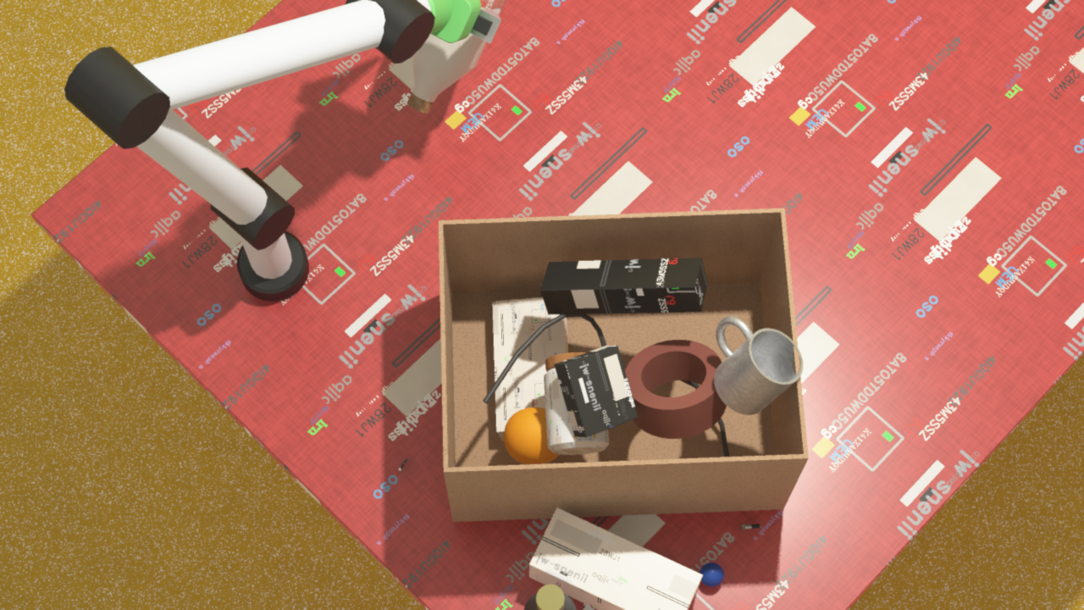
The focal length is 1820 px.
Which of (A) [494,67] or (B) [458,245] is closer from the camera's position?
(B) [458,245]

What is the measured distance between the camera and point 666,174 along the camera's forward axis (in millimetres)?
2357

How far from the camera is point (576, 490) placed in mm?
2080

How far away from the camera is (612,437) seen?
2226mm

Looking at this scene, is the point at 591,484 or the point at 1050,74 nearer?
the point at 591,484

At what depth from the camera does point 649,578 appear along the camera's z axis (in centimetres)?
209.7

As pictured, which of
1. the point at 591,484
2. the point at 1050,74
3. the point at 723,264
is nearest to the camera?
the point at 591,484

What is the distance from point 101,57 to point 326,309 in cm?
64.9

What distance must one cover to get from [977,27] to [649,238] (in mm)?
610

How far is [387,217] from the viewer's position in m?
2.335

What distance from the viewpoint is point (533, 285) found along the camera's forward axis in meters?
2.282

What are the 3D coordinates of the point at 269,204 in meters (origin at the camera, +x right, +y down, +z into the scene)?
(-0.314, -0.116, 2.097)

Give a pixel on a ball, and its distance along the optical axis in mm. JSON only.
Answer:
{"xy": [711, 574], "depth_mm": 2139}

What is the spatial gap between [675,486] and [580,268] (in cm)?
27.6

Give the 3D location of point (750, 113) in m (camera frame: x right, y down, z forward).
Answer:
(0.274, -0.252, 2.388)

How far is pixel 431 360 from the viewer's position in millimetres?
2265

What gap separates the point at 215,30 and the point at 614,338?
1383 millimetres

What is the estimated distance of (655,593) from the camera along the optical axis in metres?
2.090
